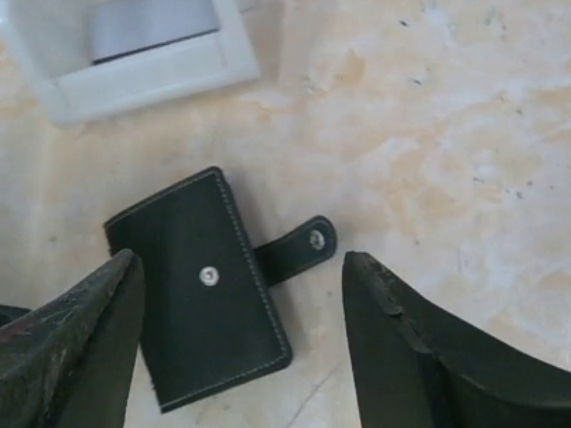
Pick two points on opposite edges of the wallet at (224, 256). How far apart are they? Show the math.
Actual span ≈ 10.4 cm
Endpoints: (194, 175), (268, 374)
Span in the image = √((268 − 194)² + (374 − 175)²) = 212 px
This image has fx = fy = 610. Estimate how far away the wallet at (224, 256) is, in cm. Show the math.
Distance = focal length × actual span ÷ span in the image = 610 × 10.4 ÷ 212 = 29.9 cm
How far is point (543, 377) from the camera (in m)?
0.074
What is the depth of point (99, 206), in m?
0.354
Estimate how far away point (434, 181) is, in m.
0.310
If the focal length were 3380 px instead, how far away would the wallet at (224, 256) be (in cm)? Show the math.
Distance = focal length × actual span ÷ span in the image = 3380 × 10.4 ÷ 212 = 165.8 cm
